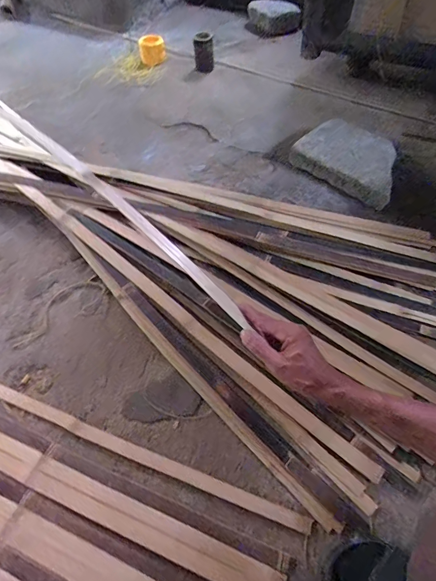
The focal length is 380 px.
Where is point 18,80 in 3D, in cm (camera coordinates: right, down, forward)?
(-74.9, -78.7, 140.0)

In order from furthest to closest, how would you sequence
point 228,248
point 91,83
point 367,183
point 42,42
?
point 42,42 > point 91,83 > point 367,183 > point 228,248

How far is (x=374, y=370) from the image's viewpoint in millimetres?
708

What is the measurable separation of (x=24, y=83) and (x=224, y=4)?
1.026 metres

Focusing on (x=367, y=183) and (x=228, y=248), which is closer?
(x=228, y=248)

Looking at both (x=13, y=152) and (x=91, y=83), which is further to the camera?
(x=91, y=83)

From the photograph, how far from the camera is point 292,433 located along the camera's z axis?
65.4 centimetres

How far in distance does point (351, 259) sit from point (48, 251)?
70.0 cm

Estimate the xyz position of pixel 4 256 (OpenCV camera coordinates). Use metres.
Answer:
(-0.507, -0.082, 0.906)

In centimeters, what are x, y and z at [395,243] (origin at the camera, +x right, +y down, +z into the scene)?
(40.8, -11.0, 86.7)

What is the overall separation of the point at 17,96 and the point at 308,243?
47.05 inches

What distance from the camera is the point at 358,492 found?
61.1 cm

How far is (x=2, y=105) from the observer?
50.40 inches

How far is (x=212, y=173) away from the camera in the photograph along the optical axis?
1068 millimetres

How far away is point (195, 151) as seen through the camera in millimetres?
1116

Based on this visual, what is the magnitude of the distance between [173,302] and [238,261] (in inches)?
6.52

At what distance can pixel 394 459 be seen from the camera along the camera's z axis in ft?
2.060

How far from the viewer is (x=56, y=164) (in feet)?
3.303

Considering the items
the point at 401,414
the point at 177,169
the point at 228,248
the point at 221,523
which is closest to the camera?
the point at 401,414

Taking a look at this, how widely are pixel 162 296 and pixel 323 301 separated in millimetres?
328

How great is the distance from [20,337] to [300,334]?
59.6cm

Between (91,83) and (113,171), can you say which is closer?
(113,171)

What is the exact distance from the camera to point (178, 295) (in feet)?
2.641
